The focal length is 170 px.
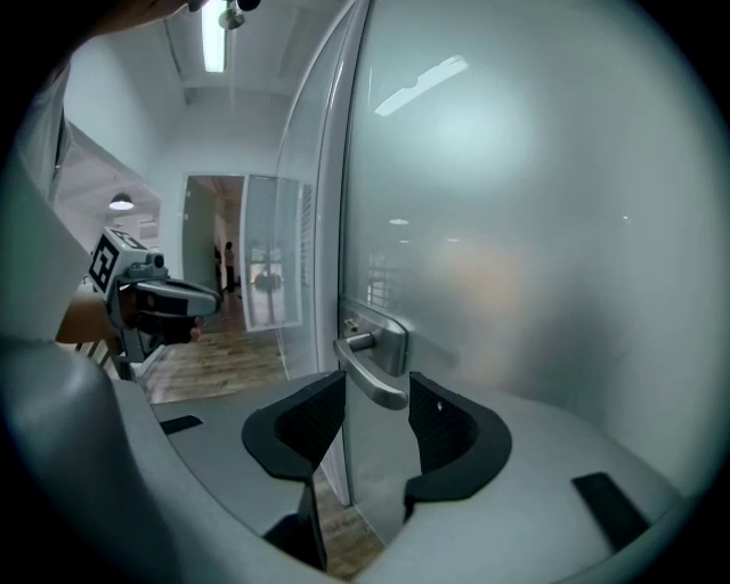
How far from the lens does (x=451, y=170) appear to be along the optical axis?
0.130 metres

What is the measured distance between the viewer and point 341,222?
0.987ft

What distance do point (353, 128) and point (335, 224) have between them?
0.653ft

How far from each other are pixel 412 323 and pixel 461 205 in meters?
0.130

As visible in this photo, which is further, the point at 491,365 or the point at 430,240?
the point at 430,240

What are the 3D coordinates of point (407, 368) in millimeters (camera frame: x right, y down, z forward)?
(49, 98, 196)

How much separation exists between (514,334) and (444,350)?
6.9 cm

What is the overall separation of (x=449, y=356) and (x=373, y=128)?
0.332m

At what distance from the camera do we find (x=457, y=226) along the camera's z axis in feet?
0.442

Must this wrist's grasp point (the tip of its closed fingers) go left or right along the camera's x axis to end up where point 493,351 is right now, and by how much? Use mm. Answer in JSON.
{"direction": "right", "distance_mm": 108}

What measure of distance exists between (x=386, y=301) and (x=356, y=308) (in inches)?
2.29

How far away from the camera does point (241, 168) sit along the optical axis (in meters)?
1.781

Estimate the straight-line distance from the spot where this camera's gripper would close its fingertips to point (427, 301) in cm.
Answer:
10.4

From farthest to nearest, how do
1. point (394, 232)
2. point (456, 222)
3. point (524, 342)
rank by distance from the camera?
point (394, 232) > point (456, 222) > point (524, 342)

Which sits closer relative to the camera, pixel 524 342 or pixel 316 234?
pixel 524 342

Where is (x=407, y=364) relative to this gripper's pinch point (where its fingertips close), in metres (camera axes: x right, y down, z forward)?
(0.056, 0.039, 0.090)

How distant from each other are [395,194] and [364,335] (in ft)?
0.616

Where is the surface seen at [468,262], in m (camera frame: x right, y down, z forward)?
(0.085, -0.022, 0.133)

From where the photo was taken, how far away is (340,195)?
0.287 meters

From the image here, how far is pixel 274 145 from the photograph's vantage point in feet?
6.338

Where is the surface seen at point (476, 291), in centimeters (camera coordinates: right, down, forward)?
(9.0, 0.2, 12.9)

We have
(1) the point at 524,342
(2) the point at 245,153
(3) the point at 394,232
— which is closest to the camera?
(1) the point at 524,342

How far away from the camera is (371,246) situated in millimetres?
247

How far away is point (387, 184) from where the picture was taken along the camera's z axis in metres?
0.205

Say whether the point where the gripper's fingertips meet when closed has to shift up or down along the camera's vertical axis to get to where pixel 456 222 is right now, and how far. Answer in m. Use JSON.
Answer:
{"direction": "up", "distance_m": 0.111}

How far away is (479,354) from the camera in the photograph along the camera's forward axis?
125 mm

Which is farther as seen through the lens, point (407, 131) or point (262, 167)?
point (262, 167)
